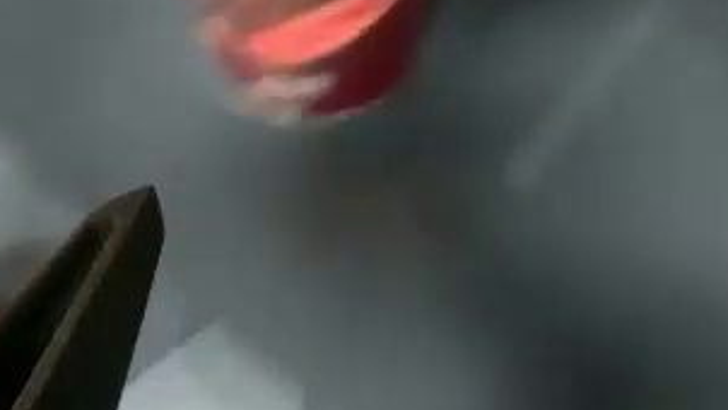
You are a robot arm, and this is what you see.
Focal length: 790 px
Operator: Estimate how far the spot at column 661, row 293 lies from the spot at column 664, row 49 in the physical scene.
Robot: Approximately 8.4 cm.
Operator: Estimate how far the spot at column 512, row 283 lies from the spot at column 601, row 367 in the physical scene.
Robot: Approximately 3.6 cm.
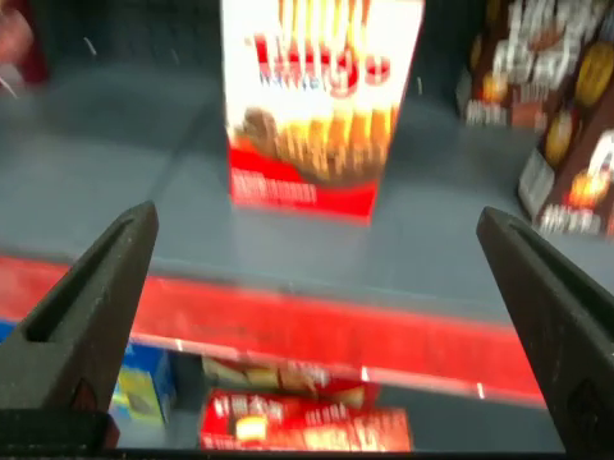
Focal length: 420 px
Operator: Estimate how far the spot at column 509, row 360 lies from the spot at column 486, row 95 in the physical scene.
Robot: Approximately 28.7 cm.
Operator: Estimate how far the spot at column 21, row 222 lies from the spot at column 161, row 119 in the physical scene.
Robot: Approximately 15.9 cm.
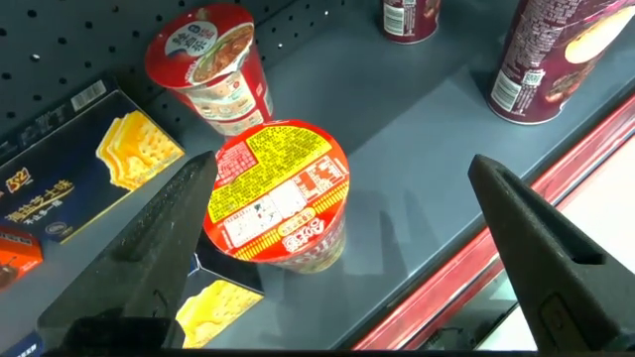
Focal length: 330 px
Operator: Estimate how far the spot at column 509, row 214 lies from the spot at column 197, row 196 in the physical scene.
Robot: Approximately 9.8 cm.
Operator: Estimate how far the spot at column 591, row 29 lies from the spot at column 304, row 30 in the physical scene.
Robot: Approximately 28.2 cm.
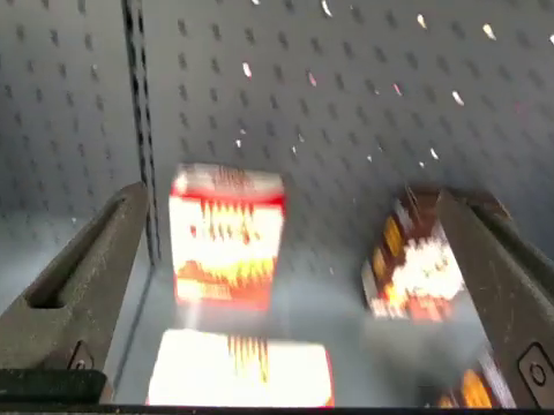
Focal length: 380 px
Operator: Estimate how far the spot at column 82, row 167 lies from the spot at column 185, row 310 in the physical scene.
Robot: Approximately 18.4 cm.
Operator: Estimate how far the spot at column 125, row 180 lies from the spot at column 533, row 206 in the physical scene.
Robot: Approximately 43.2 cm.
